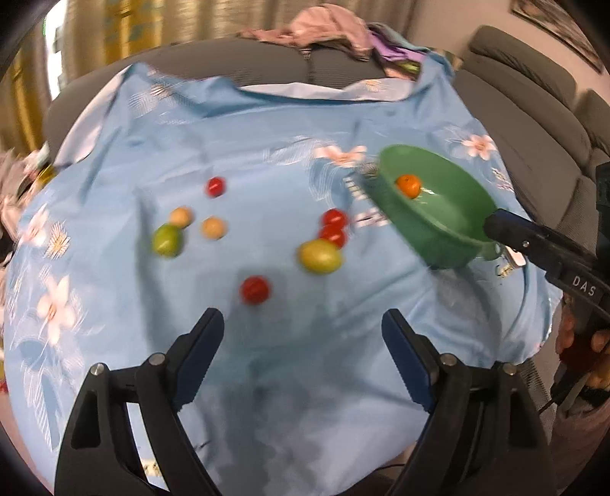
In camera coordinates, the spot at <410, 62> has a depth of 51.2 cm.
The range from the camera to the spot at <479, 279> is 26.5 cm.
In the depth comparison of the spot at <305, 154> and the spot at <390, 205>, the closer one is the spot at <390, 205>.
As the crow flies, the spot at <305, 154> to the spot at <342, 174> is 7.8 cm.
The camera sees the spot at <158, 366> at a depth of 6.2 cm.
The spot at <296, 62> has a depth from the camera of 49.1 cm.
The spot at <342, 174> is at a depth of 31.0 cm.
